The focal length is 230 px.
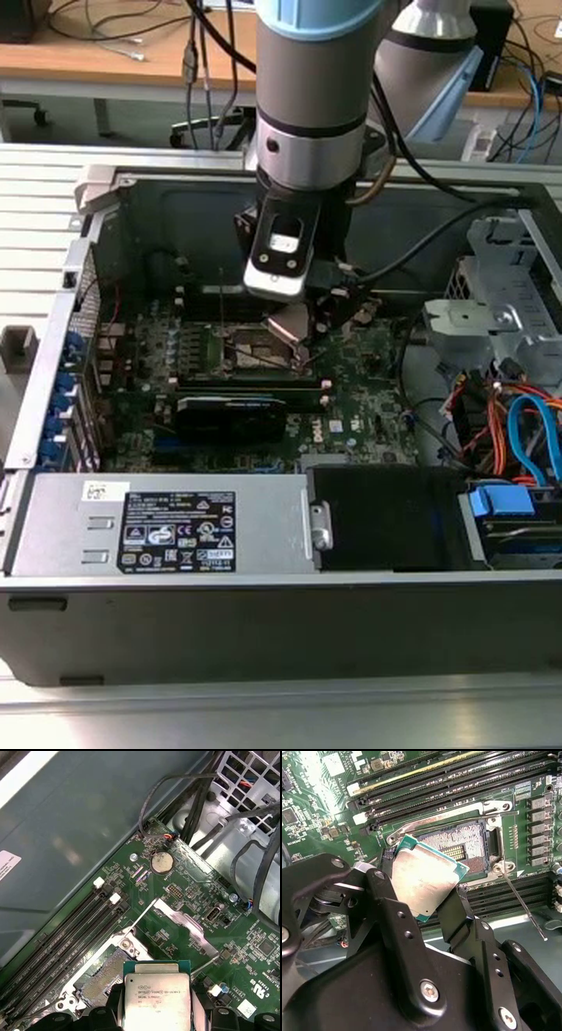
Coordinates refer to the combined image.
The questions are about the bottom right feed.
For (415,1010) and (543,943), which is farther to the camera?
(543,943)

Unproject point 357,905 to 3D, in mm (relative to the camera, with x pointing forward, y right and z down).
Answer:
(113, -32, 7)

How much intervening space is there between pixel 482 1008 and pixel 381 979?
35 millimetres

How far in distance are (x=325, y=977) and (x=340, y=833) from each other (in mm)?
152

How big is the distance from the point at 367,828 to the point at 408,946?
126 millimetres

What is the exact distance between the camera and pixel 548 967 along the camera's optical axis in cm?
20.5

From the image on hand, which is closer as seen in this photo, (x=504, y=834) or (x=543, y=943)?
(x=504, y=834)

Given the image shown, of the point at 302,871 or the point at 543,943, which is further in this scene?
the point at 543,943

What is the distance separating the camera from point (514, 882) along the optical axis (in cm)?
22.6

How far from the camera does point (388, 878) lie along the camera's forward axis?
0.122 meters

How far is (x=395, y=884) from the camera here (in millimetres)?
143

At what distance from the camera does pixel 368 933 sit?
0.320 feet

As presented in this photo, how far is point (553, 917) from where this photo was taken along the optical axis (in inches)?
9.49

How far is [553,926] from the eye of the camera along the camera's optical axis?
231 millimetres

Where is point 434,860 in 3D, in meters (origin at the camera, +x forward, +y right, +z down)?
(0.144, 0.008, -0.019)

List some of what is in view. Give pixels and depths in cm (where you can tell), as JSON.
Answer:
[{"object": "thin locking lever", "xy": [519, 899]}, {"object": "cpu", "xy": [423, 877], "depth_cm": 14.5}]

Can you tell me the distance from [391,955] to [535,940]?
7.66 inches

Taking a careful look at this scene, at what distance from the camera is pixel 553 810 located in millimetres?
188
